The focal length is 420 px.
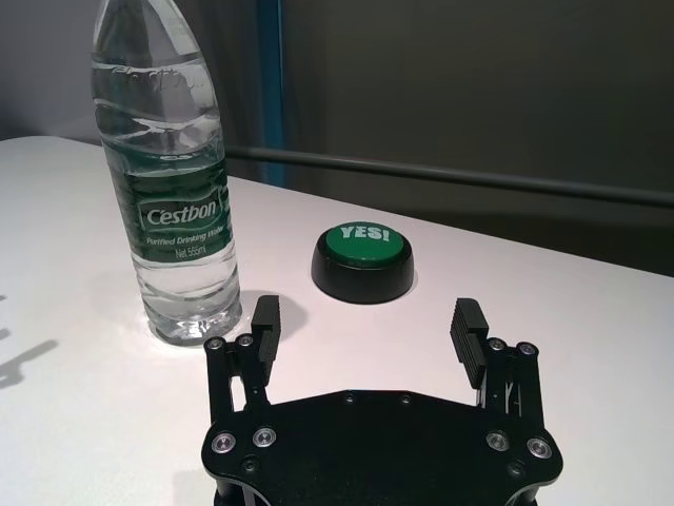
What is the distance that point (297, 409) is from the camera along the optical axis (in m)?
0.110

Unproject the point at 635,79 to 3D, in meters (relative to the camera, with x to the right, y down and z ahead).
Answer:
(0.498, -0.299, 0.691)

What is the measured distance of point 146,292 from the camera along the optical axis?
262 millimetres

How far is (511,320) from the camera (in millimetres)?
321

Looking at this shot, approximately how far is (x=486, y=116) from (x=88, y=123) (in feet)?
2.396

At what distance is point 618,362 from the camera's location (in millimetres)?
287

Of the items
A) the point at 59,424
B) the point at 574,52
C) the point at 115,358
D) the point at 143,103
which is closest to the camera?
the point at 143,103

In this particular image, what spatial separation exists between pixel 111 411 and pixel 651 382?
34.3 cm

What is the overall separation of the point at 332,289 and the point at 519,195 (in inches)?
25.68

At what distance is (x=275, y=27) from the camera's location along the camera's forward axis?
0.847 metres

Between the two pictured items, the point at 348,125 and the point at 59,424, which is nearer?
the point at 59,424

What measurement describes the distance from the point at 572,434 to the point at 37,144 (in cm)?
83.3

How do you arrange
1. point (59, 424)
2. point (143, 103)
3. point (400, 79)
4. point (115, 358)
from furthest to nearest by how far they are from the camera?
point (400, 79), point (115, 358), point (59, 424), point (143, 103)

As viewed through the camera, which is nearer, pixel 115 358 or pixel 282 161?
pixel 115 358

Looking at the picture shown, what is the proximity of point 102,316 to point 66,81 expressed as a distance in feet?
1.910

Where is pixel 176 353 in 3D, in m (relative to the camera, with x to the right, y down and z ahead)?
(-0.111, 0.066, 0.283)

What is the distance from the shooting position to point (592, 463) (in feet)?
0.738

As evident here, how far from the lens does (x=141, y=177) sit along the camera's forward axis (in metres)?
0.214

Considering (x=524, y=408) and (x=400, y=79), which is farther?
(x=400, y=79)

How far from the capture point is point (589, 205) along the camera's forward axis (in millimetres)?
807

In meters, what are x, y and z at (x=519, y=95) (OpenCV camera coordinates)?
(0.333, -0.299, 0.760)

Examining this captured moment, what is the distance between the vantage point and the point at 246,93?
895 mm

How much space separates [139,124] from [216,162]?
0.146ft
